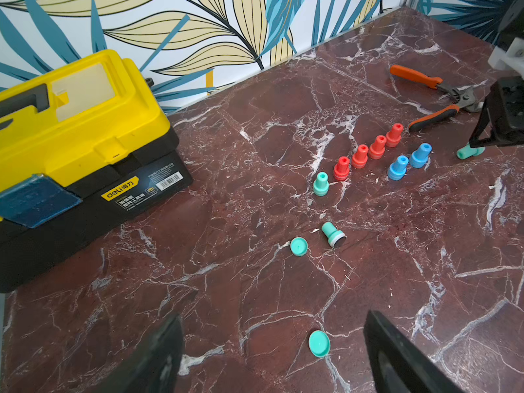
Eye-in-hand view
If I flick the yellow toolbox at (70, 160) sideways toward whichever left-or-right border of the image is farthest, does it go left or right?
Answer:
right
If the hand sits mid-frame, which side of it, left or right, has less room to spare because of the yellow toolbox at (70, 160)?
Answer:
left
